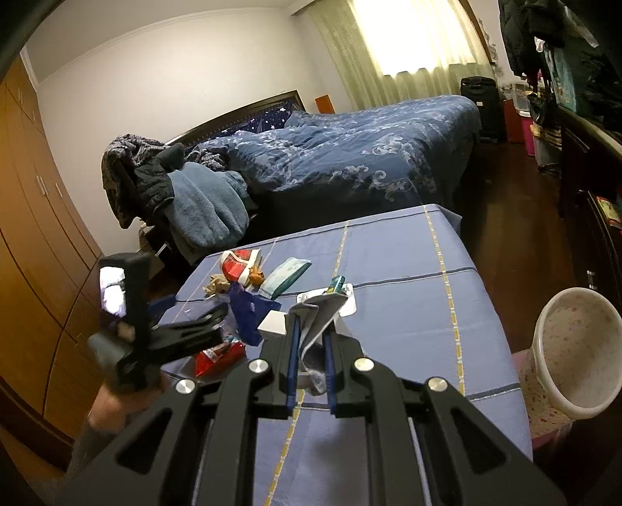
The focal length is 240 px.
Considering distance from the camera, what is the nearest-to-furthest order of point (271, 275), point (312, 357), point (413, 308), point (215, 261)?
point (312, 357) < point (413, 308) < point (271, 275) < point (215, 261)

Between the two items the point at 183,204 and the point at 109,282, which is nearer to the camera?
the point at 109,282

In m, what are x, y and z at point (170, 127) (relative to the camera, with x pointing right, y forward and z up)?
(-1.338, 1.708, 1.233)

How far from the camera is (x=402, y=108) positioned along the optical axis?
4.359 ft

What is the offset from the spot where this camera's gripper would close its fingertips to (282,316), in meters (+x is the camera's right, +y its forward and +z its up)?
(-0.039, 0.167, -0.037)

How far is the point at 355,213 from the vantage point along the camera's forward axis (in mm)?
653

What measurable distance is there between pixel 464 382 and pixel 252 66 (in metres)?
3.19

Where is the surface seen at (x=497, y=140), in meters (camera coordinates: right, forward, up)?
(1.977, 1.746, 1.260)

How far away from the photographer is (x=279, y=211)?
89.0 cm

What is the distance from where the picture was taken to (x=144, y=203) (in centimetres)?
64.5

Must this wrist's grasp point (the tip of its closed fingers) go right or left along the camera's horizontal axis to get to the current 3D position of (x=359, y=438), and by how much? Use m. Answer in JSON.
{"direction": "right", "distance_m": 0.040}

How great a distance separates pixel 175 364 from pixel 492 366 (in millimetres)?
425

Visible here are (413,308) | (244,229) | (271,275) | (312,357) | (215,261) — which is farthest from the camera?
(244,229)

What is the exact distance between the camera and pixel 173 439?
4.1 centimetres

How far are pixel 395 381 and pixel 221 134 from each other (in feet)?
7.96

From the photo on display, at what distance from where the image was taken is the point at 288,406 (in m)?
0.07

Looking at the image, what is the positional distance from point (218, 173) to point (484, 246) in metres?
1.22

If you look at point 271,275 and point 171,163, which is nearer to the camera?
point 271,275

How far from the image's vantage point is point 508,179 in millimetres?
1247

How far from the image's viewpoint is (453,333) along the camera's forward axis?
0.21 metres

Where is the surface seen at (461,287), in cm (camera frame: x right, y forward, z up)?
(18.2, 24.9, -3.5)

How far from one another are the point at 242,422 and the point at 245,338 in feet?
0.91

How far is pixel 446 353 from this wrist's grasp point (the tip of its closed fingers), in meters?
0.16

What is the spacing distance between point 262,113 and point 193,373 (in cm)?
254.4

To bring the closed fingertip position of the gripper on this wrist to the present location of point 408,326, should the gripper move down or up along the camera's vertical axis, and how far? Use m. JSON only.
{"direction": "down", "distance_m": 0.038}

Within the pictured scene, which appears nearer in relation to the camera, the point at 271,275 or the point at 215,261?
the point at 271,275

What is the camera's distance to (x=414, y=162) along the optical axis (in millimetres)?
552
